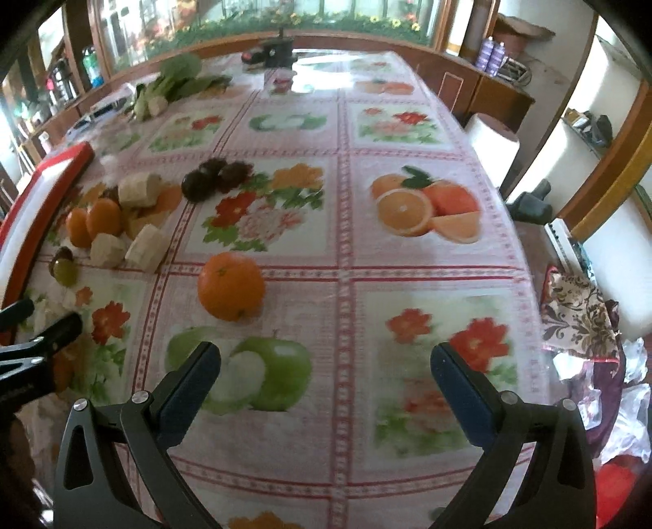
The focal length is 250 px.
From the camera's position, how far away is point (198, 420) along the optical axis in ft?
0.343

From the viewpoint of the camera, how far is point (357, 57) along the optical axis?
1.226 feet

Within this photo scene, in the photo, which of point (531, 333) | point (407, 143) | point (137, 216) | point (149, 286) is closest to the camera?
point (531, 333)

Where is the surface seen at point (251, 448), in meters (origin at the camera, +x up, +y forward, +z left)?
(-0.089, 0.100, 0.037)

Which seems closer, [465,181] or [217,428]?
[217,428]

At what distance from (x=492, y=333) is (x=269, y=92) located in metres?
0.376

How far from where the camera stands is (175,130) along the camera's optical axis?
0.232 metres

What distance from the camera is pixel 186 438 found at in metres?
0.098

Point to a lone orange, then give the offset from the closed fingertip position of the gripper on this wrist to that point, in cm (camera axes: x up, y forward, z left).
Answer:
[231, 286], offset (2.9, -1.4, 4.5)

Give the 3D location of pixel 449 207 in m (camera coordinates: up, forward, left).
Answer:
(0.049, 0.169, -0.095)

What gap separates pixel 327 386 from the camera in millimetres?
118

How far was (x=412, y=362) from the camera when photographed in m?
0.121

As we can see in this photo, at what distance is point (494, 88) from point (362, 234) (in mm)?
1358

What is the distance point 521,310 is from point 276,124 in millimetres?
278

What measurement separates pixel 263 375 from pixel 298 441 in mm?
39

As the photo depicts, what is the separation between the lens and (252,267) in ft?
0.407

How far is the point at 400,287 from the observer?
0.142 m
